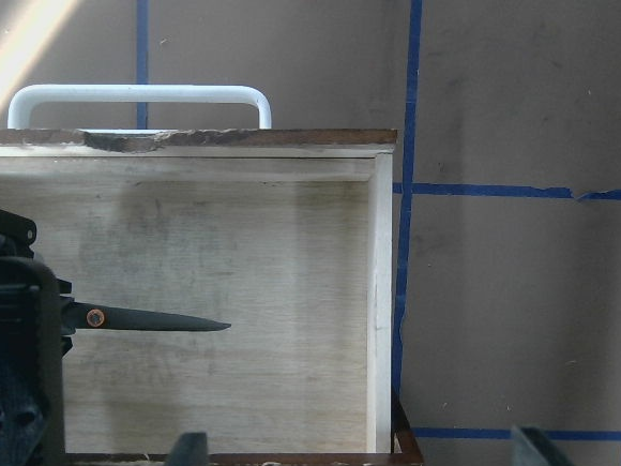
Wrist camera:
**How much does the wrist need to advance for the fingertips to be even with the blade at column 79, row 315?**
About 0.129 m

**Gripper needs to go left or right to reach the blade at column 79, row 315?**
Left

